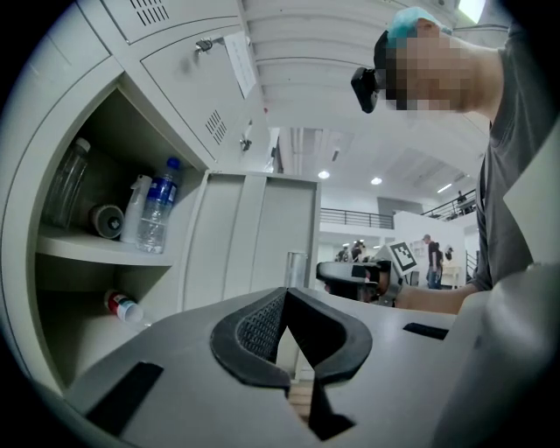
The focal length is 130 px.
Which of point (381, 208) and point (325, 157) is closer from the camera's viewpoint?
point (325, 157)

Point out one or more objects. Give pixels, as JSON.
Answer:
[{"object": "clear blue-capped plastic bottle", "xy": [158, 206]}]

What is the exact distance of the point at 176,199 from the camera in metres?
0.276

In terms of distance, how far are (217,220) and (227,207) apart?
1.44 inches

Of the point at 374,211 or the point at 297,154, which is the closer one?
the point at 297,154

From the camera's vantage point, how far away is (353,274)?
192mm

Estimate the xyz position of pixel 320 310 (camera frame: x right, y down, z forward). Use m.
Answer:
(0.022, 0.051, 0.073)

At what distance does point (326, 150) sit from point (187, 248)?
5.116 metres

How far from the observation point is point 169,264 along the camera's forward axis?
0.231m

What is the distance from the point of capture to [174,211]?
0.268m

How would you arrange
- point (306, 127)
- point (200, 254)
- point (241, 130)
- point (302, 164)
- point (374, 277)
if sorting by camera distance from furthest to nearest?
point (302, 164), point (306, 127), point (241, 130), point (200, 254), point (374, 277)

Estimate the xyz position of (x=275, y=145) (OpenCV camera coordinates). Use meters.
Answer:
(-0.197, -1.655, 2.464)

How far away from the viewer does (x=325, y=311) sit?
0.071 m

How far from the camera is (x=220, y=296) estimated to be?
237 millimetres

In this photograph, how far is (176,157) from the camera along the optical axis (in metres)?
0.248

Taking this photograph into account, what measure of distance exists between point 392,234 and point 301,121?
19.187 feet

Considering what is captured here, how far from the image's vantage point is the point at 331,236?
5.910 meters

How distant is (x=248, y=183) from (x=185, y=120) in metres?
0.180
